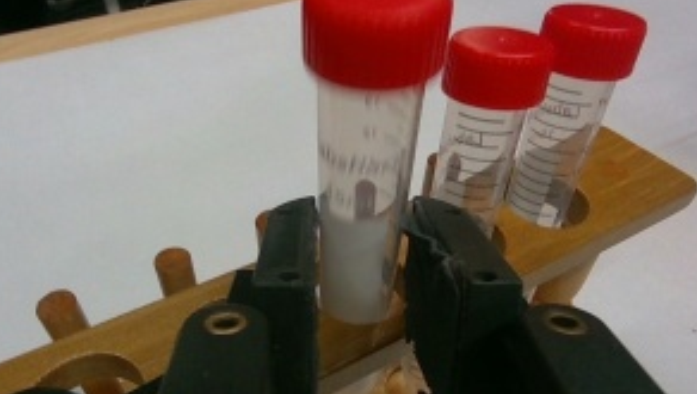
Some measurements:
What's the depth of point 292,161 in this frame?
28.9 centimeters
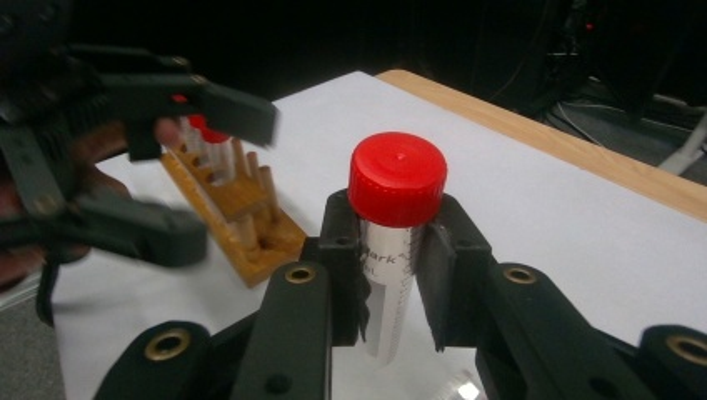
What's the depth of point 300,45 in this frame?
125.8 centimeters
